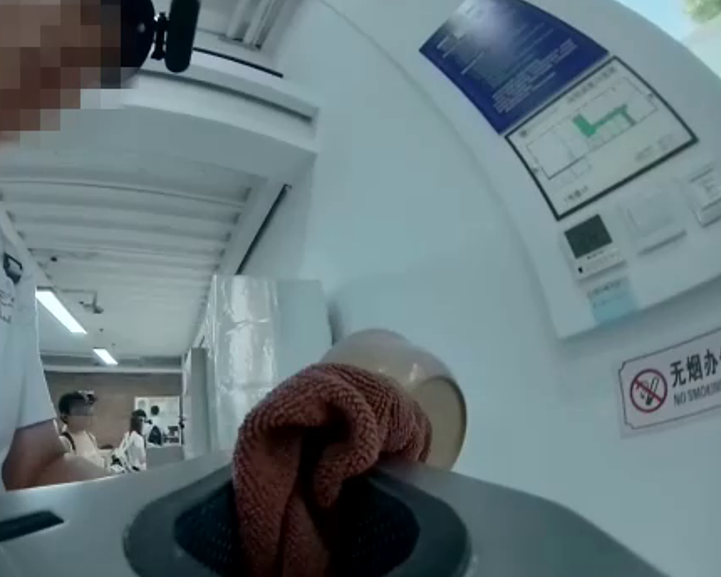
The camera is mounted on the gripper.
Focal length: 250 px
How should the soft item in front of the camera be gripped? Pinch a thick fold firmly.
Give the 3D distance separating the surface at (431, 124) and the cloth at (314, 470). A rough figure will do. 0.83 m
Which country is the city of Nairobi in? Nairobi is in Kenya.
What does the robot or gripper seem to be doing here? It seems to be holding or moving a bunched-up reddish-brown towel.
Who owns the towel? I can't tell from the photo who owns it.
